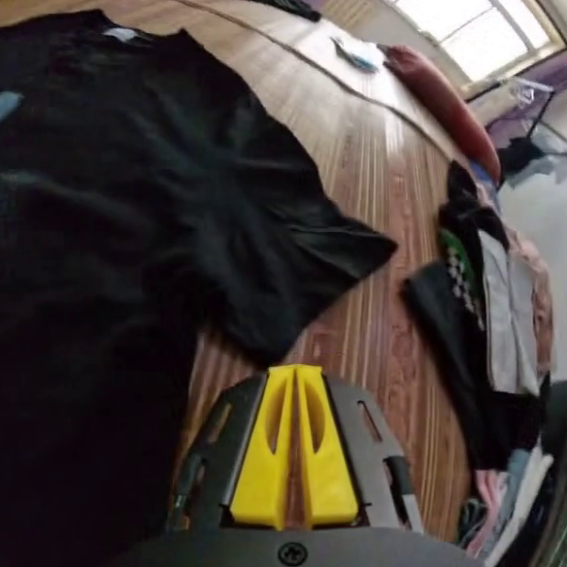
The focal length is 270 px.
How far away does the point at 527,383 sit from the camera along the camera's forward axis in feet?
1.191

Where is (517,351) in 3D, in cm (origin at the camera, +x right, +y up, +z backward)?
(44.4, -10.8, -39.4)

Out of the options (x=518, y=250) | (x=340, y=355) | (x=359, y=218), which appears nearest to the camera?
(x=340, y=355)

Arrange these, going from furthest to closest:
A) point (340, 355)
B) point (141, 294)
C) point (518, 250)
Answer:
point (518, 250) > point (340, 355) > point (141, 294)

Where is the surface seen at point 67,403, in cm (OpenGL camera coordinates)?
(-15.8, -7.8, -14.9)

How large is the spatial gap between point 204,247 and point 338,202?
20.6 centimetres

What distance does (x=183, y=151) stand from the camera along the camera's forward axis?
0.941ft

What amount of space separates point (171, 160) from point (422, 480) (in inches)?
18.27

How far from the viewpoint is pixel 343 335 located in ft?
0.925

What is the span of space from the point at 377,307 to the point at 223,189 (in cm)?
21.9

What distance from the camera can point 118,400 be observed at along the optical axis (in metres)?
0.168

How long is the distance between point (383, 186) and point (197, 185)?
1.010 ft

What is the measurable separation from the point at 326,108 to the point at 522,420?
68.9 cm

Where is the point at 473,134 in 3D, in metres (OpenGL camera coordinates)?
(0.811, 0.697, -0.964)

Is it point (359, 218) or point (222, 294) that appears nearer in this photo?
point (222, 294)

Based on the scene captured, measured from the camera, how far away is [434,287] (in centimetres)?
35.8

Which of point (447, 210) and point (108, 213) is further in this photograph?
point (447, 210)

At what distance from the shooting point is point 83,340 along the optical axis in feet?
0.566

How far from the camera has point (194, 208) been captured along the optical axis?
260mm

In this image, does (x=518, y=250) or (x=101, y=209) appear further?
(x=518, y=250)

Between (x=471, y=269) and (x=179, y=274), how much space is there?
455mm

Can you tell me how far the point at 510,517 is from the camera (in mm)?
199

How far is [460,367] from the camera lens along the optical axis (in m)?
0.331
